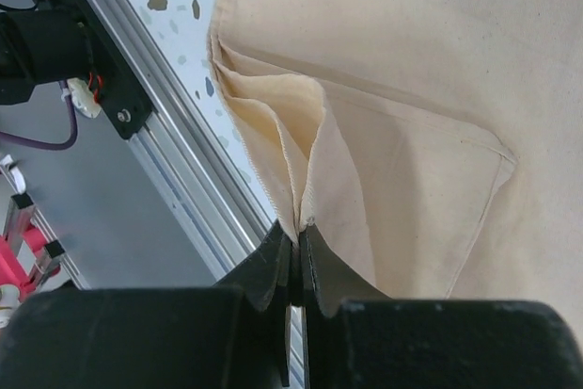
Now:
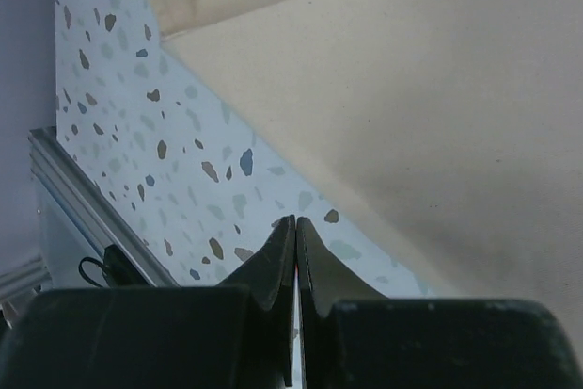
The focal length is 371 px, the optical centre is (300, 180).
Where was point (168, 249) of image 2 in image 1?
out of view
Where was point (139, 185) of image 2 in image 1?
out of view
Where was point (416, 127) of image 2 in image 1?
out of view
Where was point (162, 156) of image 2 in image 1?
out of view
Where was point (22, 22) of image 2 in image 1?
out of view
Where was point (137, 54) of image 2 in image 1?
out of view
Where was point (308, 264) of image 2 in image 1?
on the gripper
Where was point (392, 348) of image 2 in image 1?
on the gripper
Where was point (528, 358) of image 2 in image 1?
on the gripper
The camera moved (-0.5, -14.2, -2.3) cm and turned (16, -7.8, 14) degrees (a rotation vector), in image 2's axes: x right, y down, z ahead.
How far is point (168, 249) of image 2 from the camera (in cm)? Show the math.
Match in image 1: out of view, so can't triangulate
Depth ≈ 37.3 cm
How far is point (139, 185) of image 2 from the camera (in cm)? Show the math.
Match in image 1: out of view, so can't triangulate
Depth ≈ 36.6 cm
